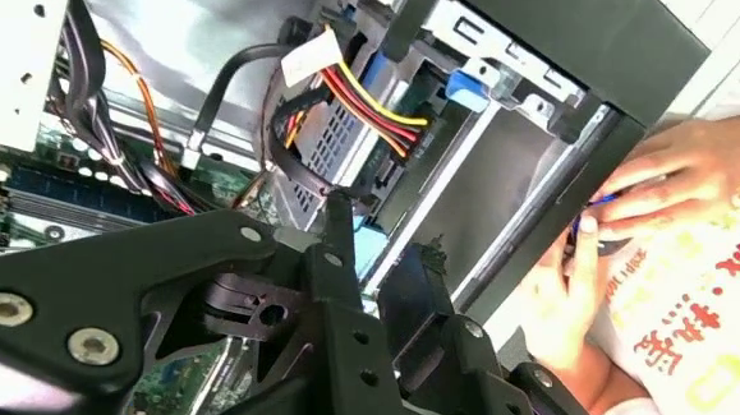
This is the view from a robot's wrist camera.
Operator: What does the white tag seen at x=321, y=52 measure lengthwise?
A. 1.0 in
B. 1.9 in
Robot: A.
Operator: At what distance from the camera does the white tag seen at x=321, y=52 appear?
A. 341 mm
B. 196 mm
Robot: B.
